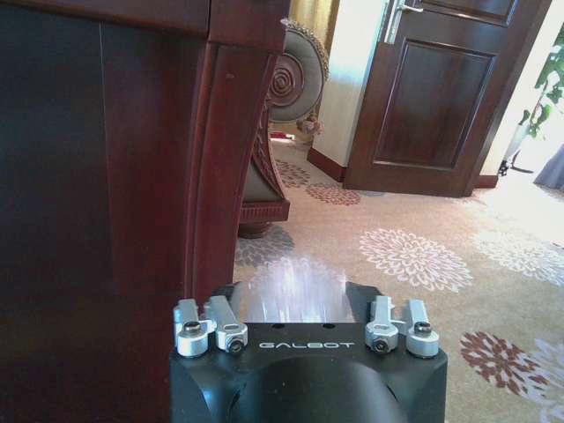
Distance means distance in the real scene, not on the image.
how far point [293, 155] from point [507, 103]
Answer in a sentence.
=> The distance separating point [293, 155] and point [507, 103] is roughly 1.27 m.
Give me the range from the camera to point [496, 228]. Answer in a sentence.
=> The depth at point [496, 228] is 1.76 m.
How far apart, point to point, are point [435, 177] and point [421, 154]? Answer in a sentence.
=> distance from point [435, 177] to point [421, 154] is roughly 0.19 m
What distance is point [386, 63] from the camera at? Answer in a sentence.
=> Seen from the camera, point [386, 63] lies at a depth of 1.69 m.
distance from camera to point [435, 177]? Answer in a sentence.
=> Relative to the camera, point [435, 177] sits at a depth of 2.03 m.
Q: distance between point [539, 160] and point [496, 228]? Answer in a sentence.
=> Measured point to point, point [539, 160] and point [496, 228] are 1.62 m apart.
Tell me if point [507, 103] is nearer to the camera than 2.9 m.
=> yes
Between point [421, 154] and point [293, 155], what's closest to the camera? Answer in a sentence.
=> Looking at point [421, 154] and point [293, 155], the camera sits closer to point [421, 154].
